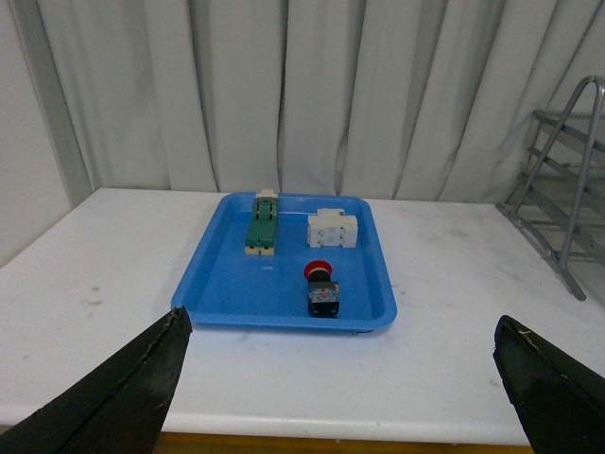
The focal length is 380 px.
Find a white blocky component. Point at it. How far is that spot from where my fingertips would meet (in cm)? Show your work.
Where the fingertips would meet: at (335, 312), depth ≈ 10.2 cm
White blocky component: at (331, 227), depth ≈ 58.9 cm
Ahead = object depth - fingertip depth = 58.9 - 10.2 = 48.7 cm
Right of the fingertips ≈ 3.6 cm
Down from the fingertips ≈ -2.9 cm
Distance = √(ahead² + right² + down²) = √(48.7² + 3.6² + (-2.9)²) = 48.9 cm
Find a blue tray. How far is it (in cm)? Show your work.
Position in the image: (230, 288)
Opposite edges: (192, 257), (384, 265)
Apparent size = √((384 - 192)² + (265 - 257)²) = 192 px
Actual size ≈ 25.8 cm
Depth = focal length · actual size / apparent size = 380 · 25.8 / 192 = 51.1 cm
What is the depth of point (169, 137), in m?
0.655
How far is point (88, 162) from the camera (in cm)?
69.7
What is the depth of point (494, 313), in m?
0.483
